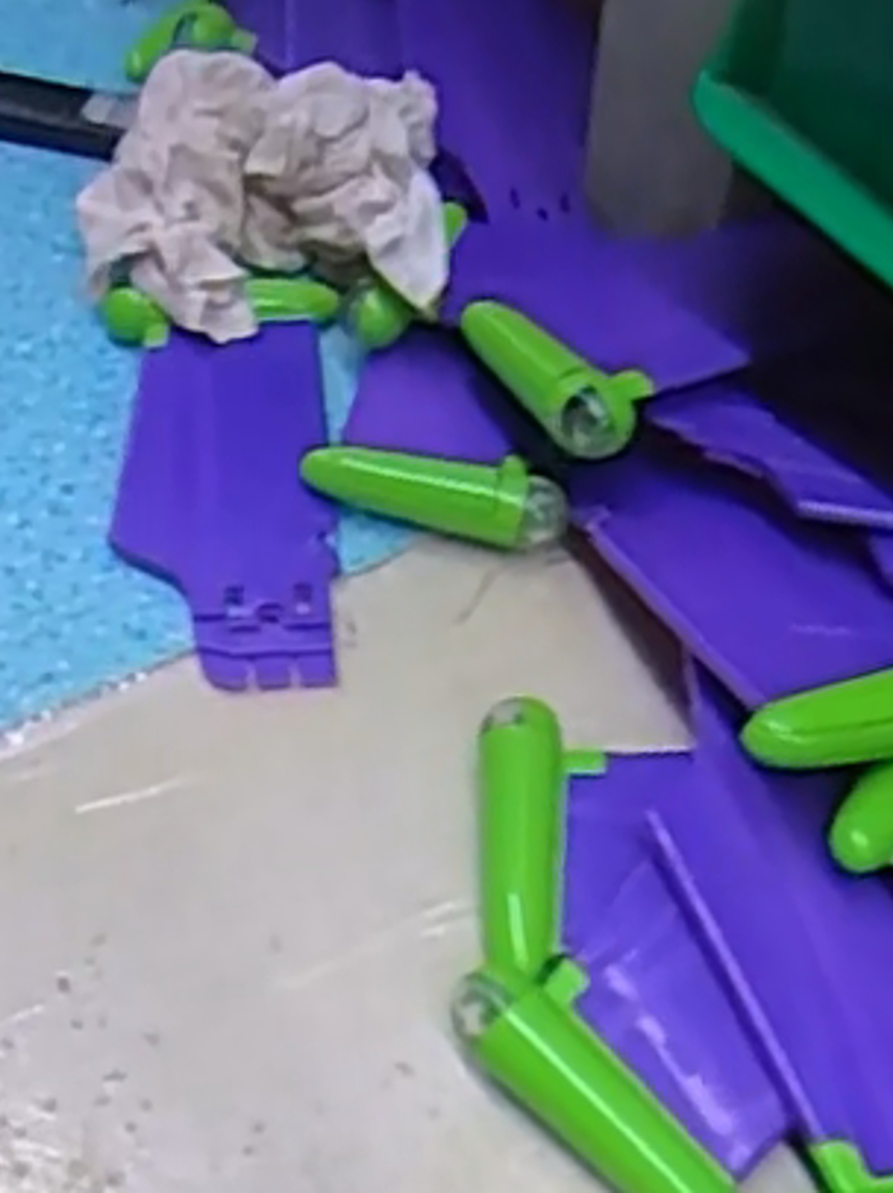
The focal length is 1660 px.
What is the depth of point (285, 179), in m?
0.30
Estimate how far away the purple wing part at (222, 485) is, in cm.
29.7
